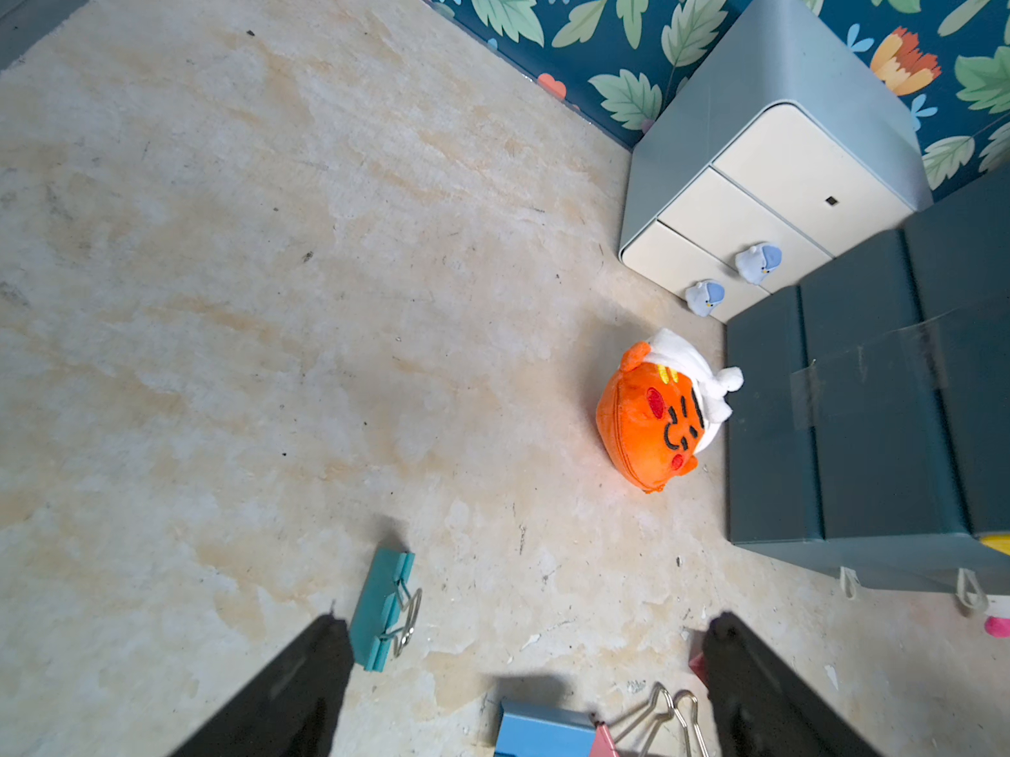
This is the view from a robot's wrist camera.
Not the pixel distance, the real one: how far is the blue binder clip @ [389, 600] from the drawer @ [716, 216]?
(A) 33.1 cm (B) 15.5 cm
-> A
camera to the drawer @ [716, 216] distance pls
(A) 33.5 cm (B) 49.9 cm
-> A
I'm curious how wide the blue binder clip @ [389, 600] is.
(A) 3.1 cm (B) 0.9 cm (C) 0.5 cm (D) 1.7 cm
-> A
